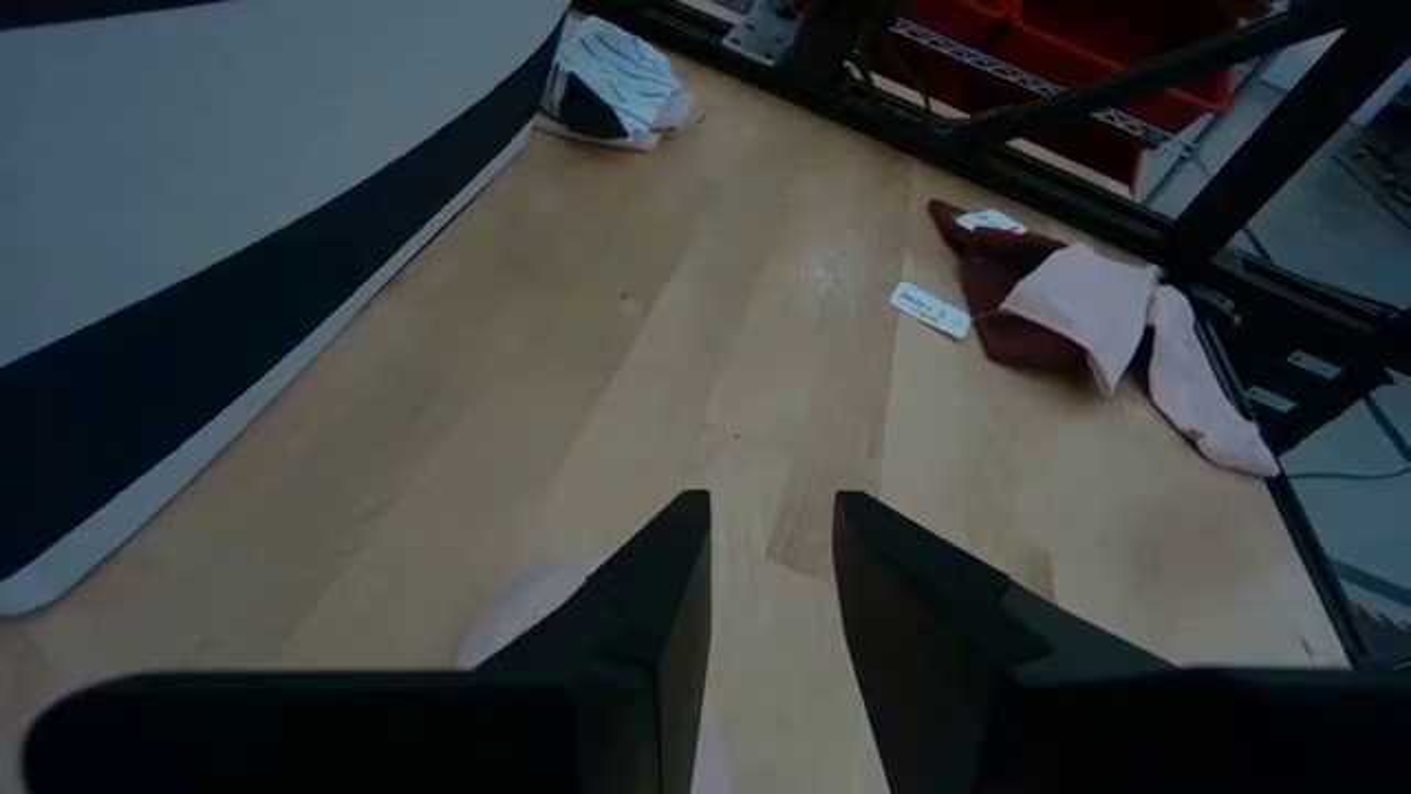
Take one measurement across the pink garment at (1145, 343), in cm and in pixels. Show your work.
Physical size ≈ 17.3 cm
Opposite edges: (1044, 261), (1258, 435)
Size in pixels = √((1258 - 1044)² + (435 - 261)²) = 276 px
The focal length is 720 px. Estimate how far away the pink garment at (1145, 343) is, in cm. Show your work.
Distance from the camera = focal length · physical size / size in pixels = 720 · 17.3 / 276 = 45.1 cm
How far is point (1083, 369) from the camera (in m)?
0.445
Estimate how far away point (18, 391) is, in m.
0.137
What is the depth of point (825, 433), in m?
0.332
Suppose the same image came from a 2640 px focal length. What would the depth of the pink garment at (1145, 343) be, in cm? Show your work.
Distance from the camera = focal length · physical size / size in pixels = 2640 · 17.3 / 276 = 165.5 cm
